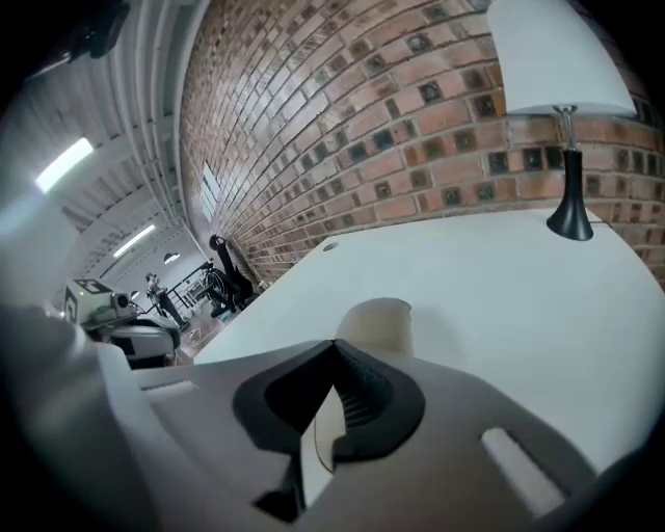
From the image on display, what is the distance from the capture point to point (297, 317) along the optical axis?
27.7cm

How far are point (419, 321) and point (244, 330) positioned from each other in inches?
13.57

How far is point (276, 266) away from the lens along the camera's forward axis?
1.163 meters

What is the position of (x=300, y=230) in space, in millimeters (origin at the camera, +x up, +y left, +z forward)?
(161, 160, 714)

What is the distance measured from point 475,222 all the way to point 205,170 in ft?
5.670

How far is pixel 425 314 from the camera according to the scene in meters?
0.169

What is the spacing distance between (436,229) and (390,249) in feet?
0.396

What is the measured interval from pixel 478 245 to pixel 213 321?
10.997 ft

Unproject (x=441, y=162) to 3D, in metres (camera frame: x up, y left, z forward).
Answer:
(0.224, -0.232, 0.269)

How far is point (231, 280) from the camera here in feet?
5.218

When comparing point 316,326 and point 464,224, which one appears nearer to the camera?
point 316,326

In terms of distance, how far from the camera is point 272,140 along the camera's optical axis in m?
0.483

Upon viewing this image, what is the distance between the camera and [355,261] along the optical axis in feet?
1.172

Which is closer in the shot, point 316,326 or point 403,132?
point 316,326

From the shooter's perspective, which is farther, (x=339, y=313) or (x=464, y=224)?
(x=464, y=224)

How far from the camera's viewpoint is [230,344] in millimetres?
287

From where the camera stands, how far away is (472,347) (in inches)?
4.34

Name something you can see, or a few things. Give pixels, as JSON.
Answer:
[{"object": "glasses case", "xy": [376, 321]}]
